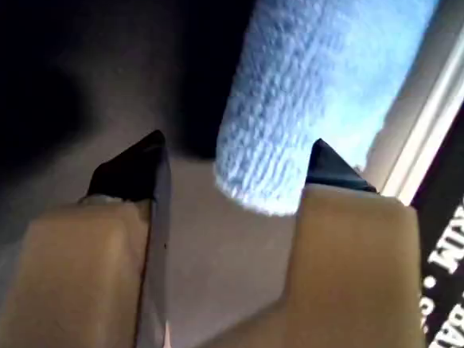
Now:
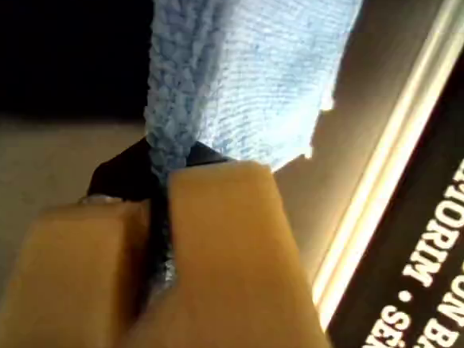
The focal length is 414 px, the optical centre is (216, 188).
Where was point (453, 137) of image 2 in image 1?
out of view
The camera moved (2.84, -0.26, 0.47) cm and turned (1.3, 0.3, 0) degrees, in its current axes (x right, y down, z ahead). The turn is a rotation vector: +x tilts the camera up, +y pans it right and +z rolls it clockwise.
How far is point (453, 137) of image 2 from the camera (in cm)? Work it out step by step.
Match in image 1: out of view, so can't triangulate
Depth ~ 39.8 cm
